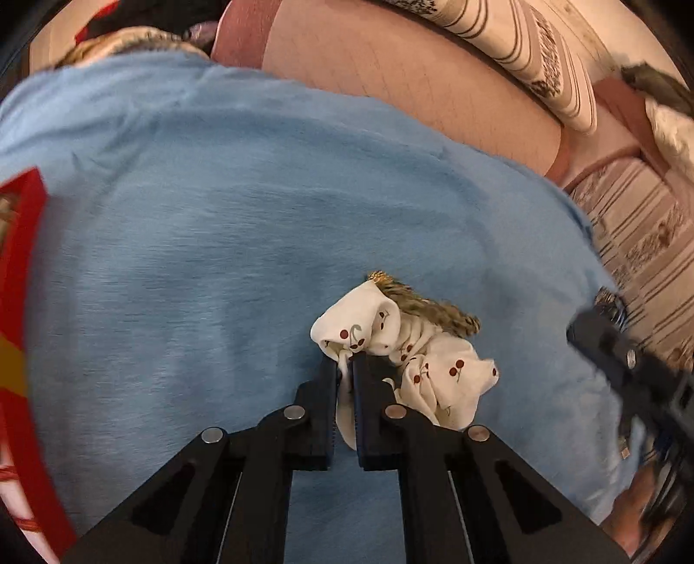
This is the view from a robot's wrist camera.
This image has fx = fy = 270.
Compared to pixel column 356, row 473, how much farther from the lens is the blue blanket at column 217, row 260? By about 2.2 cm.
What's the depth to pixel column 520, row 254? The depth is 25.2 cm.
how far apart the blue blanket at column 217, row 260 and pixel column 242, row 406 It comes to 7.4 cm.
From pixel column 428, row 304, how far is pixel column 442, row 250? Approximately 9.7 cm.
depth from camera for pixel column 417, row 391 The camera is 9.4 cm from pixel column 417, row 391.
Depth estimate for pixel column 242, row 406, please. Depth: 10.3 cm.
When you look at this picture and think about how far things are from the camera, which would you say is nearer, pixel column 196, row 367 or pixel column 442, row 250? The closer one is pixel column 196, row 367.
